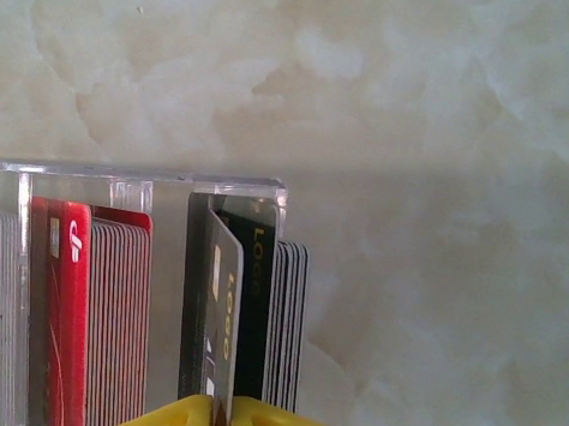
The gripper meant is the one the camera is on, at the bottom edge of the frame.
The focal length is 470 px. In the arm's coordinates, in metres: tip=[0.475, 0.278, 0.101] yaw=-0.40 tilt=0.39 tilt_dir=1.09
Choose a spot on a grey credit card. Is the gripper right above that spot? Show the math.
Grey credit card: at (222, 285)
Where the gripper would land: (211, 320)
Offset right in the picture ≈ 0.001 m
Offset up in the picture ≈ 0.026 m
Picture right, in the arm's axes = (cos(yaw), sin(yaw)) = (cos(-0.40), sin(-0.40)) = (0.921, -0.389)
Picture up, in the arm's axes = (-sin(yaw), cos(yaw)) = (0.389, 0.921)
Move = offset right × picture right + offset up × picture up = 0.001 × (0.921, -0.389) + 0.026 × (0.389, 0.921) = (0.011, 0.024) m
Target = tip + move = (0.475, 0.278) + (0.011, 0.024) = (0.486, 0.302) m
Distance to move = √(0.011² + 0.024²) = 0.026 m
Lined up (within 0.02 m)? 0.026 ≥ 0.02, so no
